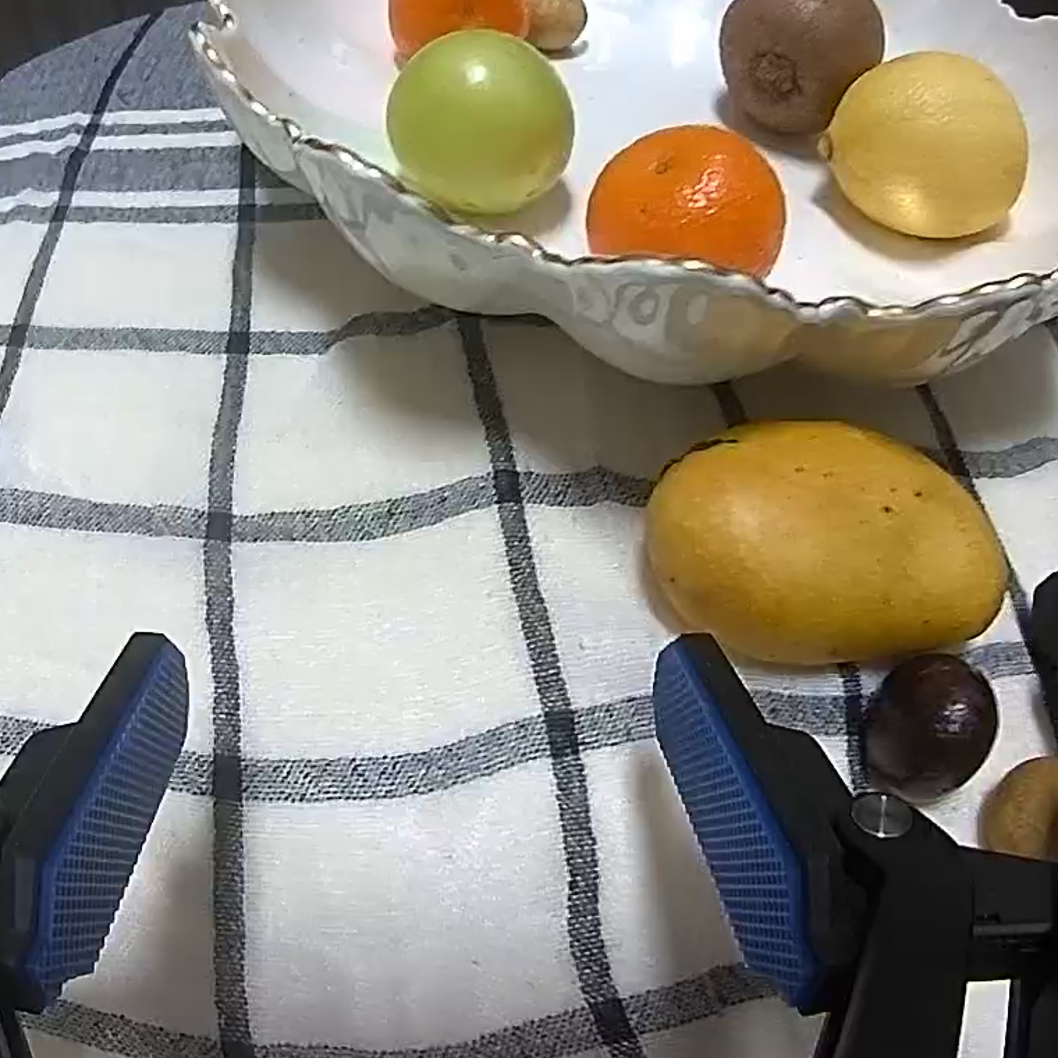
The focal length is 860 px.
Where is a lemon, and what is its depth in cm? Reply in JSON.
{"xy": [920, 144], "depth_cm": 19.0}
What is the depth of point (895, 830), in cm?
7.2
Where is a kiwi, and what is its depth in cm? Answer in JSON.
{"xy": [796, 36], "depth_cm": 21.6}
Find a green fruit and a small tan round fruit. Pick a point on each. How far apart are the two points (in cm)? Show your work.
Green fruit: pixel (480, 124), depth ≈ 19.6 cm
Small tan round fruit: pixel (1037, 809), depth ≈ 11.5 cm
Gap across the image ≈ 17.3 cm
Depth gap = 19.6 − 11.5 = 8.1 cm
Straight-line distance = √(gap across the image² + depth gap²) = √(17.3² + 8.1²) = 19.1 cm
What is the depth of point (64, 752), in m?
0.09
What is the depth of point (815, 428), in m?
0.15
